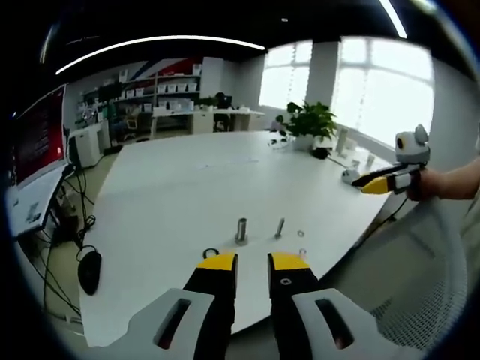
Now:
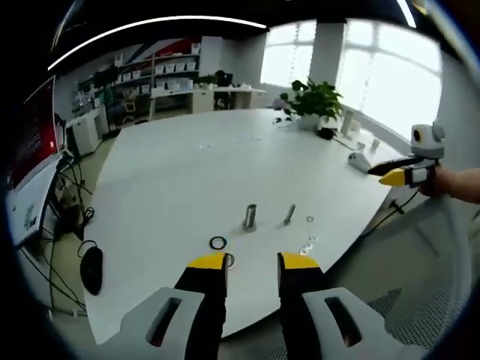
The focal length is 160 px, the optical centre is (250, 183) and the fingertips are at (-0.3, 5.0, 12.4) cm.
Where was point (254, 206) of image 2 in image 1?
[244, 220]
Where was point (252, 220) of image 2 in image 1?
[243, 234]
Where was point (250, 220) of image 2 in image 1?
[242, 233]
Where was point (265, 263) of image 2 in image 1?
[255, 273]
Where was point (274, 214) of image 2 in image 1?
[265, 229]
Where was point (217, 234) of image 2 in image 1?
[210, 246]
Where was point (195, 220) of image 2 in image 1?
[190, 232]
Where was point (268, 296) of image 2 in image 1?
[258, 304]
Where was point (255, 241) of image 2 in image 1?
[246, 254]
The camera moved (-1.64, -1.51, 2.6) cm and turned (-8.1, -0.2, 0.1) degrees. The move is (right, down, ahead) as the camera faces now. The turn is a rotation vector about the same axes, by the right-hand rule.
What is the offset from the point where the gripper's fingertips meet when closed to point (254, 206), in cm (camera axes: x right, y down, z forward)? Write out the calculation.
Match in image 1: (244, 220)
Lens distortion: small
With the camera's turn undone = (244, 220) rotated by (8.1, 0.2, -0.1) degrees = (245, 197)
Parallax in x = 245 - 254 = -9 px, too small to triangulate
Depth ≈ 30.6 cm
Right of the camera = (x - centre x) × depth / focal length = (254 - 250) × 30.6 / 160 = 0.8 cm
Down from the camera = (y - centre y) × depth / focal length = (206 - 183) × 30.6 / 160 = 4.4 cm
From the fingertips = (right, down, depth) - fingertips = (0.8, 4.4, 30.6) - (-0.3, 5.0, 12.4) = (1.1, -0.6, 18.2) cm
Is that point where the fingertips would close? no
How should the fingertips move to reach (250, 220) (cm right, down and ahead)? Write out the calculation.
Match in image 1: (242, 233)
Lens distortion: too large to triangulate
Depth ≈ 32.1 cm
Right of the camera = (x - centre x) × depth / focal length = (250 - 250) × 32.1 / 160 = 0.0 cm
Down from the camera = (y - centre y) × depth / focal length = (220 - 183) × 32.1 / 160 = 7.4 cm
From the fingertips = (right, down, depth) - fingertips = (0.0, 7.4, 32.1) - (-0.3, 5.0, 12.4) = (0.3, 2.4, 19.7) cm
Is that point where the fingertips would close? no
